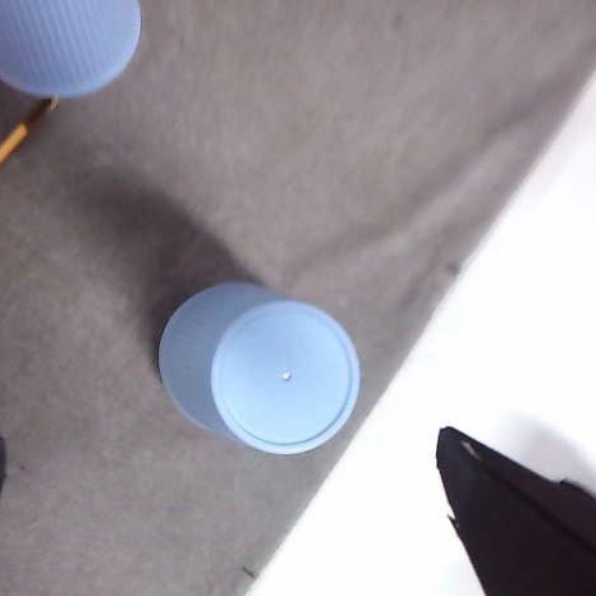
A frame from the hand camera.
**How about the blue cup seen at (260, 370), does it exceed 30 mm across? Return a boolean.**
true

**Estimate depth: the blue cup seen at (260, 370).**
213 mm

